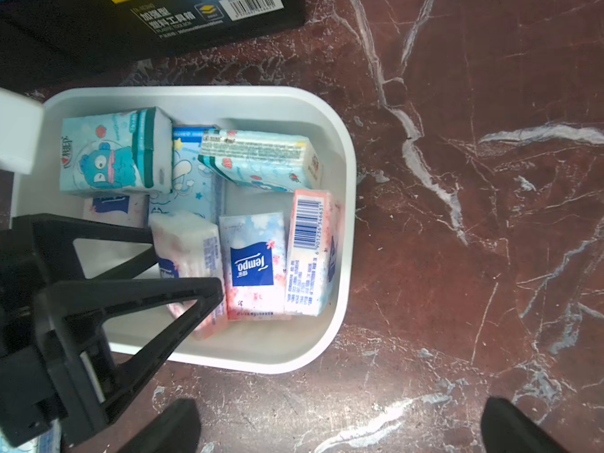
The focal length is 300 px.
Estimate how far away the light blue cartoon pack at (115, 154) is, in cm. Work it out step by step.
Actual size ≈ 5.3 cm
Opposite edges: (113, 114), (117, 194)
Apparent size = √((117 - 113)² + (194 - 114)²) = 80 px
Depth = focal length · actual size / apparent size = 300 · 5.3 / 80 = 19.9 cm
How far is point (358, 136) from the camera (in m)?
0.245
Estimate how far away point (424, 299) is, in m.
0.234
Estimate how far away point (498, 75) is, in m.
0.229
